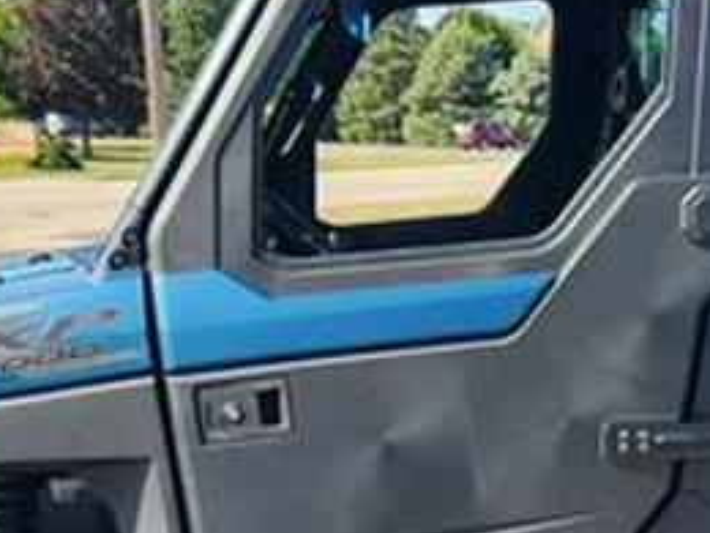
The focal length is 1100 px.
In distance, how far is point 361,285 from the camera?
2.21 metres

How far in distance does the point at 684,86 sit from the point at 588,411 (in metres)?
0.68

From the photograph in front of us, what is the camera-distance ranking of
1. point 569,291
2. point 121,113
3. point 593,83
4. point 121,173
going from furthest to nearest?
point 121,113
point 121,173
point 593,83
point 569,291

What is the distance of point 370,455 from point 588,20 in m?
1.51

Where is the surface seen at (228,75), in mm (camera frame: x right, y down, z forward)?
(-245, -376, 2251)

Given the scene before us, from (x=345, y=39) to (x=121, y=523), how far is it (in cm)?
128

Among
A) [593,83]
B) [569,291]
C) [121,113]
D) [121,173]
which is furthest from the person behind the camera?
[121,113]

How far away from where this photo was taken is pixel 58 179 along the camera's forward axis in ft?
128

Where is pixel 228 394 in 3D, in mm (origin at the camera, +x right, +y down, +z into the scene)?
(-247, 256, 2219)

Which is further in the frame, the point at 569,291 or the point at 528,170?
the point at 528,170

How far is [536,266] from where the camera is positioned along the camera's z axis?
2193 mm

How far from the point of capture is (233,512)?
2.25m

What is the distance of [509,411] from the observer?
2.19 metres

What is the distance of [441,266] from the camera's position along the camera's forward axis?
2.21 meters

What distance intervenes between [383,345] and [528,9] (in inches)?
54.4

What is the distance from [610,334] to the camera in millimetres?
2175

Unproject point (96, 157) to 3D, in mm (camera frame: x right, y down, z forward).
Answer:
(-12155, -5152, 54970)

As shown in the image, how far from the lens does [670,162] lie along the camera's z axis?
7.10ft

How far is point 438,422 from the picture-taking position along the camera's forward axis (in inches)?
86.3

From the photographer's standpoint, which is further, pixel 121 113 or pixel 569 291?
pixel 121 113

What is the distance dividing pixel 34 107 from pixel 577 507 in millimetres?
60488

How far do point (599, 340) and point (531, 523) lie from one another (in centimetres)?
40

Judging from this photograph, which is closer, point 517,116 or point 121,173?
point 517,116
